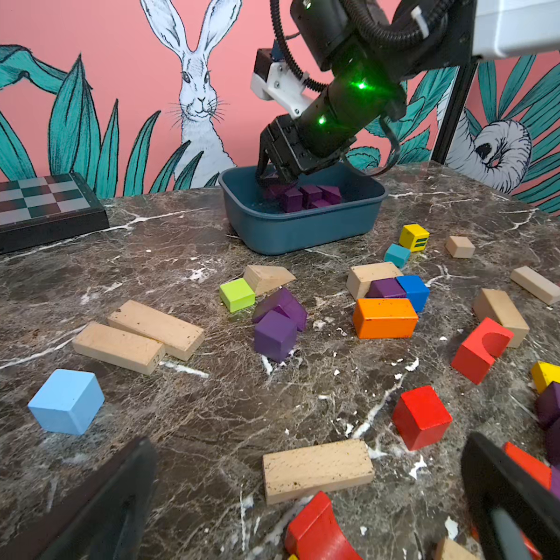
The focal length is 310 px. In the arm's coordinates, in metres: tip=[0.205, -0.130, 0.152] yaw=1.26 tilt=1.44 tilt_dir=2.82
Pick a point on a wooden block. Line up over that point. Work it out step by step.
Wooden block: at (328, 467)
Spot straight below the gripper: below the picture
Offset right in the picture ≈ 0.029 m
Offset up in the picture ≈ 0.056 m
Picture right, in the arm's axes = (cos(yaw), sin(yaw)) = (cos(1.26), sin(1.26)) = (0.306, 0.952)
Picture up, in the arm's axes = (-sin(yaw), cos(yaw)) = (-0.952, 0.306)
Move = offset right · picture right + offset up · picture up = 0.029 · (0.306, 0.952) + 0.056 · (-0.952, 0.306) = (-0.044, 0.045) m
Goal = tip + move = (0.205, -0.130) + (-0.044, 0.045) = (0.161, -0.085) m
Distance to move = √((-0.044)² + 0.045²) = 0.063 m
Already lined up (within 0.02 m)? 0.063 ≥ 0.02, so no
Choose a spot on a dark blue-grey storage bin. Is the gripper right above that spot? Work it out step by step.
Dark blue-grey storage bin: at (272, 232)
Spot straight below the gripper: below the picture
Offset right in the picture ≈ -0.033 m
Offset up in the picture ≈ 0.312 m
Picture right, in the arm's axes = (cos(yaw), sin(yaw)) = (cos(1.26), sin(1.26)) = (0.306, 0.952)
Picture up, in the arm's axes = (-sin(yaw), cos(yaw)) = (-0.952, 0.306)
Move = offset right · picture right + offset up · picture up = -0.033 · (0.306, 0.952) + 0.312 · (-0.952, 0.306) = (-0.307, 0.064) m
Goal = tip + move = (0.205, -0.130) + (-0.307, 0.064) = (-0.102, -0.066) m
Distance to move = √((-0.307)² + 0.064²) = 0.314 m
Lined up (within 0.02 m)? 0.314 ≥ 0.02, so no
